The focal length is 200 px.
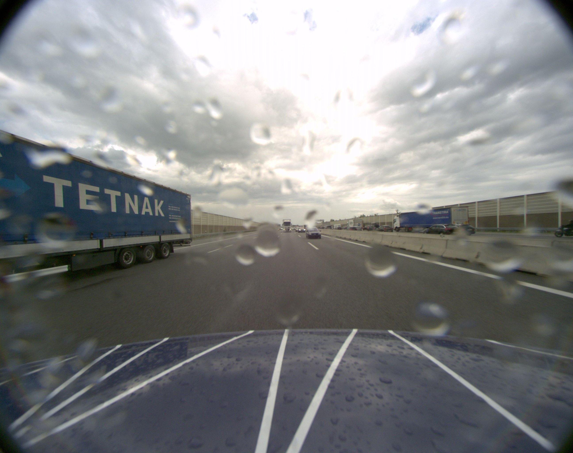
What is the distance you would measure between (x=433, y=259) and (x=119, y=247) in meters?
13.4

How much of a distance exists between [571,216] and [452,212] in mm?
13371

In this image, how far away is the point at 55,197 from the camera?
5855mm

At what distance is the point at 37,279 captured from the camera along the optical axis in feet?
17.7

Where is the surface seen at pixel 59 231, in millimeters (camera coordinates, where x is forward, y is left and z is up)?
(5910, 6697, -73)

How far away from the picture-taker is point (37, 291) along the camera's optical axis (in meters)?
5.79

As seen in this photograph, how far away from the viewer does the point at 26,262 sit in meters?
5.14

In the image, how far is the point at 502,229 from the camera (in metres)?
35.0

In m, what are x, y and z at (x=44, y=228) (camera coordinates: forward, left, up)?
(5.56, 6.72, 0.00)

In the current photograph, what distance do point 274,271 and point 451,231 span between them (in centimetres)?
2250

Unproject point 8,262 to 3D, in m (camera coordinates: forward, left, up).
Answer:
(4.79, 6.64, -0.80)

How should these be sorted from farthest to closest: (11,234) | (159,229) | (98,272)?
(159,229)
(98,272)
(11,234)

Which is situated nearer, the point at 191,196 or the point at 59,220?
the point at 59,220

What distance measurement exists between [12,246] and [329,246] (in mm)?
14591

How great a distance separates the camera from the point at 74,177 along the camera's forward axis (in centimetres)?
641

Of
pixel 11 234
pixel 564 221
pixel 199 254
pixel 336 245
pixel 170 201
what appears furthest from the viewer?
pixel 564 221

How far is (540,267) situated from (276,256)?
31.2 ft

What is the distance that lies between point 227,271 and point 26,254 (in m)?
5.22

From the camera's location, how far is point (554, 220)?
92.7 ft

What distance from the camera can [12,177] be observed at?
16.3 feet

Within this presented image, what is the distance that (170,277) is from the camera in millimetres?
7125

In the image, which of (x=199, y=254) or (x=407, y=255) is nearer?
(x=407, y=255)

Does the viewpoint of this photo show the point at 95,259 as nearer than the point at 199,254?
Yes
